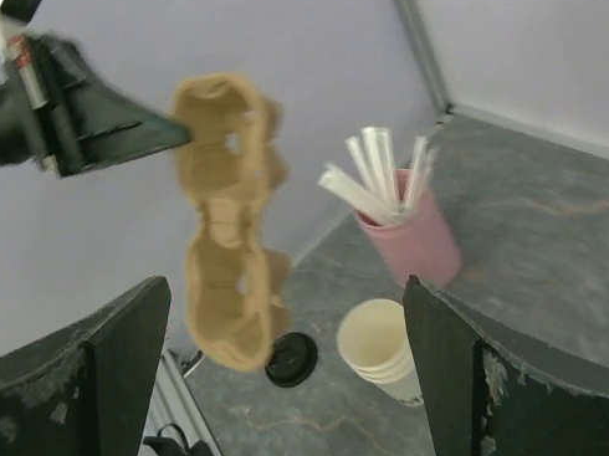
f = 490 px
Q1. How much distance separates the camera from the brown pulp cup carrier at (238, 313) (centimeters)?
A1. 40.1 centimetres.

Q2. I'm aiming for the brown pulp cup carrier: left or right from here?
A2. My answer: left.

